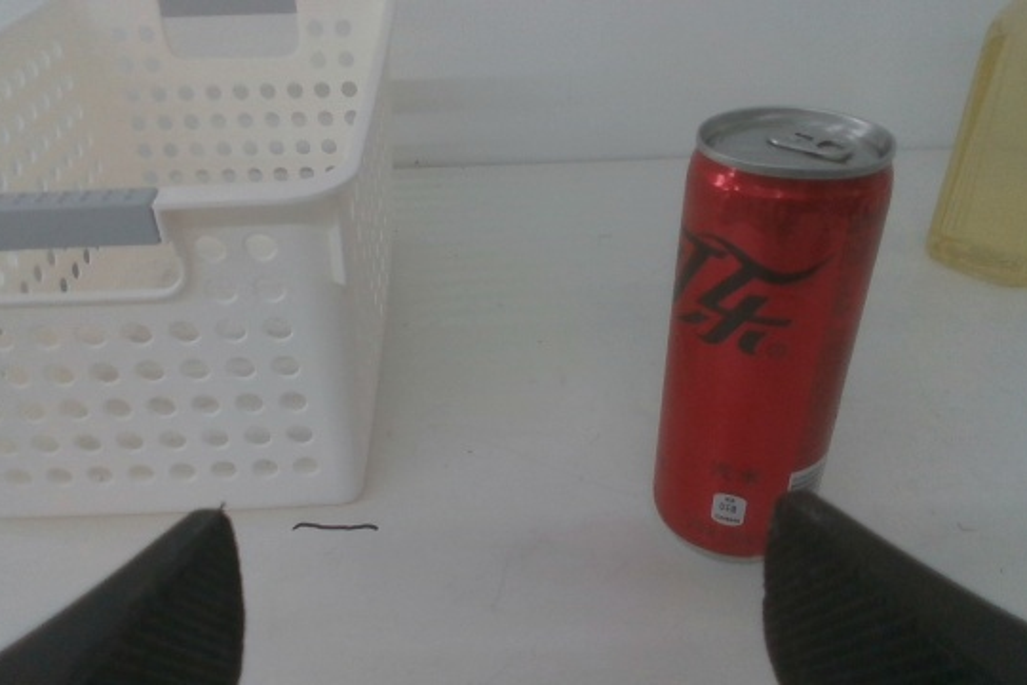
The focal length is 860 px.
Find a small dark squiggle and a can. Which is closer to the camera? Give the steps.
Small dark squiggle: pixel (335, 528), depth ≈ 32.3 cm
Can: pixel (773, 352), depth ≈ 24.8 cm
Comparison: 24.8 < 32.3
Closer: can
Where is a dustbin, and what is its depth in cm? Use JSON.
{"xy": [134, 362], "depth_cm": 27.3}
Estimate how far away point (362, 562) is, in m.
0.31
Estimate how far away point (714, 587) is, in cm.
29.5
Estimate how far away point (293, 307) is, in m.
0.26
